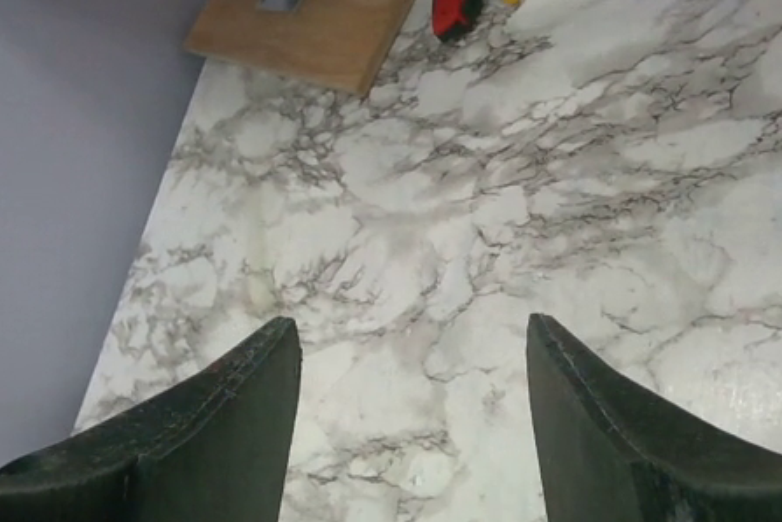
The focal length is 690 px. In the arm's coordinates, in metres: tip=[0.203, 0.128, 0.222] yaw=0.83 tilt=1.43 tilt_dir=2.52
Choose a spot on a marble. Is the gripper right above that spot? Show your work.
Marble: at (641, 160)
Spot straight below the gripper: (755, 467)
Offset right in the image ≈ -0.022 m
Offset up in the image ≈ 0.167 m
Image right, in the arm's axes = (cos(yaw), sin(yaw)) = (cos(0.83), sin(0.83)) = (0.675, 0.738)
Image up, in the arm's axes = (-sin(yaw), cos(yaw)) = (-0.738, 0.675)
Move = offset right × image right + offset up × image up = -0.022 × (0.675, 0.738) + 0.167 × (-0.738, 0.675) = (-0.138, 0.096) m
Goal = tip + move = (0.203, 0.128) + (-0.138, 0.096) = (0.065, 0.224) m
Distance to move = √((-0.138)² + 0.096²) = 0.168 m
Lined up (within 0.02 m)? 0.168 ≥ 0.02, so no
